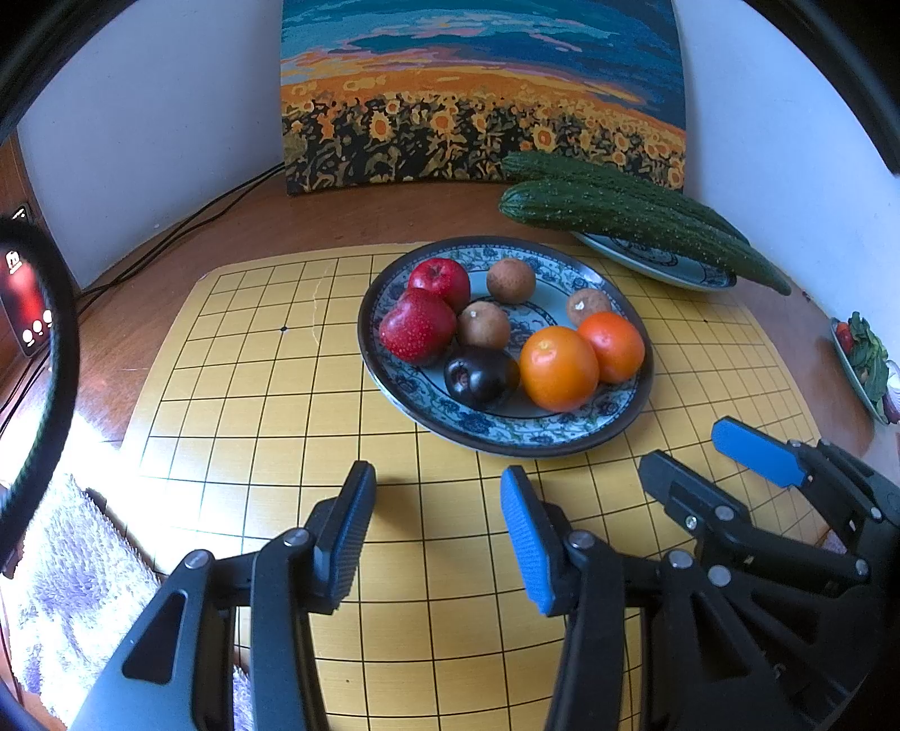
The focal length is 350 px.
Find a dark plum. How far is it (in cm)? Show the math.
Location: (481, 375)
Edges: (443, 373), (518, 383)
Apparent size = sqrt((518 - 443)^2 + (383 - 373)^2) = 76 px
Physical size: about 2.8 cm
Distance from the camera = focal length * physical size / apparent size = 350 * 2.8 / 76 = 12.9 cm
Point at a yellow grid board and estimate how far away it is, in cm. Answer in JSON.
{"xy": [225, 366], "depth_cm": 16.0}
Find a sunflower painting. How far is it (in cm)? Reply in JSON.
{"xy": [484, 96], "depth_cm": 25.9}
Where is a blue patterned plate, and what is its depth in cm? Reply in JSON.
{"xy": [509, 436], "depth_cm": 12.9}
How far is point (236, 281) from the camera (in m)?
0.206
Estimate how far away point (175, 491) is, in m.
0.117
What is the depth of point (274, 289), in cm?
19.8
